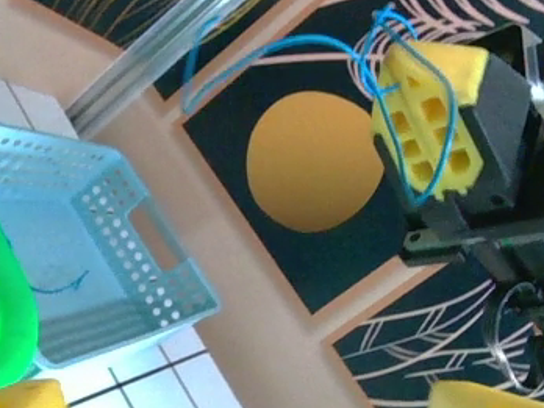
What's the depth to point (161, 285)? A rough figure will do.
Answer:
Approximately 64 cm.
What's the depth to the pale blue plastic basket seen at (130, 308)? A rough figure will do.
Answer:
Approximately 64 cm.
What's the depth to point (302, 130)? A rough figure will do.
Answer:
Approximately 79 cm.
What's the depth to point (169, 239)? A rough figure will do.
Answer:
Approximately 64 cm.
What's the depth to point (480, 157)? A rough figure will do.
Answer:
Approximately 25 cm.
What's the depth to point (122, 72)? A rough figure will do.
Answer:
Approximately 84 cm.
